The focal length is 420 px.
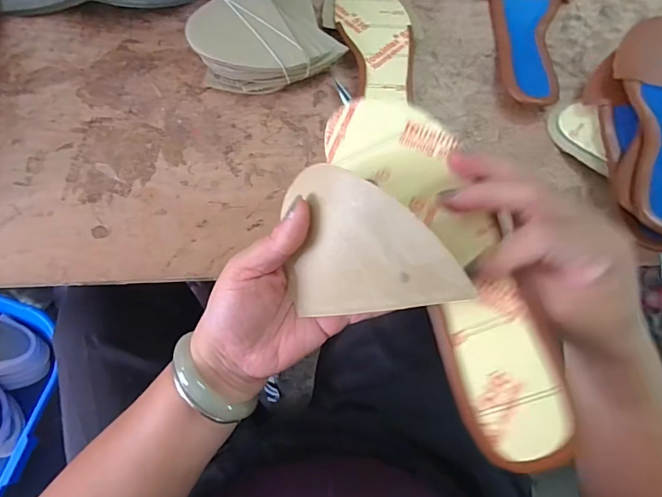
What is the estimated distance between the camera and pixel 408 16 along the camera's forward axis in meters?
0.46

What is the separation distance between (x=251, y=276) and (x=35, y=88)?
0.34 m

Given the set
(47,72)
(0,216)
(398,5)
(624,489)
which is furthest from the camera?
(398,5)

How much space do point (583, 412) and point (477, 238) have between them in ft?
0.53

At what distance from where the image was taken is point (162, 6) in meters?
0.44

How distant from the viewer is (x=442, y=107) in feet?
1.46

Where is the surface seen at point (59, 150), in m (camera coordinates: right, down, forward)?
(-0.263, -0.094, 0.383)

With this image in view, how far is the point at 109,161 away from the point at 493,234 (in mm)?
338

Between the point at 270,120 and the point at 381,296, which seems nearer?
the point at 381,296

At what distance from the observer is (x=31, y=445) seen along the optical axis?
31.07 inches

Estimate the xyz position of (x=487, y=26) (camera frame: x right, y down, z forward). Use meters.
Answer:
(0.175, -0.252, 0.481)

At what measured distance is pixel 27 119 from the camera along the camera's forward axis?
1.274ft

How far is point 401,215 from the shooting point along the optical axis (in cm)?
22.0

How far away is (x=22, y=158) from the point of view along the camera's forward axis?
0.38 m

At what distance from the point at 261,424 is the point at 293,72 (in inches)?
13.60

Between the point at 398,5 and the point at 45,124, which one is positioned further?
the point at 398,5

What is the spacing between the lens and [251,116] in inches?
16.36

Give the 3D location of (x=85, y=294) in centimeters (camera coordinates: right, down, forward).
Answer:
(-30.3, 5.6, 50.2)

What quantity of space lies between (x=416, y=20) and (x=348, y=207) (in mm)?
328

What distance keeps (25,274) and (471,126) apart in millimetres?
439

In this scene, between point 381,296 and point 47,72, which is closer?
point 381,296

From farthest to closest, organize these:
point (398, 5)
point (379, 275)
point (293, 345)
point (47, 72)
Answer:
point (398, 5) → point (47, 72) → point (293, 345) → point (379, 275)

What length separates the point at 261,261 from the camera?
253 mm
